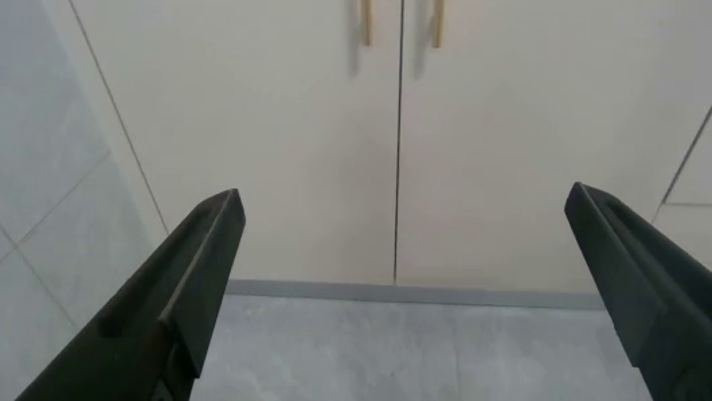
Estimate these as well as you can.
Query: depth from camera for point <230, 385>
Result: Around 0.786 m
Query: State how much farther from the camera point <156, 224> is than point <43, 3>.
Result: Around 0.215 m
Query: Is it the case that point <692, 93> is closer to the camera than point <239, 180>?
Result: Yes
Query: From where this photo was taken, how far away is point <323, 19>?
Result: Around 0.537 m
